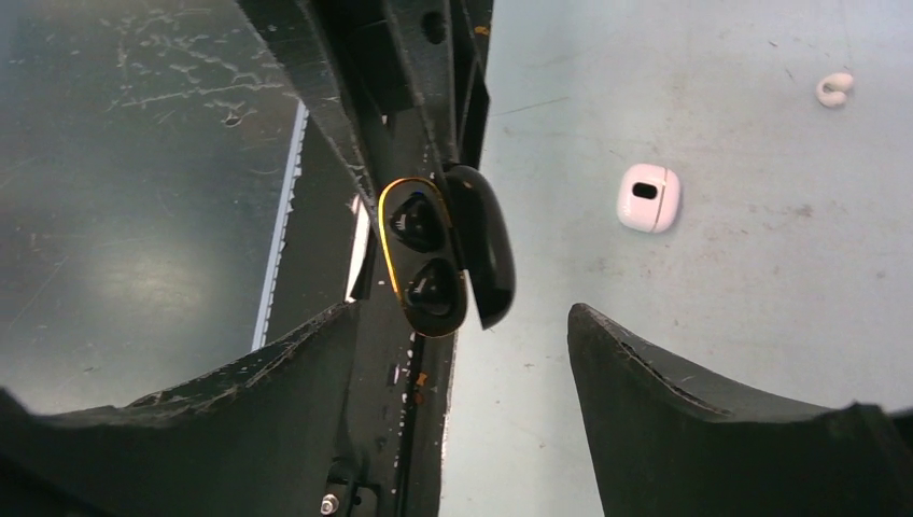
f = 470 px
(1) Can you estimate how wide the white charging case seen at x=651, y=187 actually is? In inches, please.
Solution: about 1.8 inches
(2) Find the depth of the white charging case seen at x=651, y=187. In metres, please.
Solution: about 0.354 metres
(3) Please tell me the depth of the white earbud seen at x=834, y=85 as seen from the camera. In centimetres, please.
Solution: about 38.1 centimetres
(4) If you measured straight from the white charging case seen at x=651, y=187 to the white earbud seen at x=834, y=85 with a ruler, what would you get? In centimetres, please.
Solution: about 19.0 centimetres
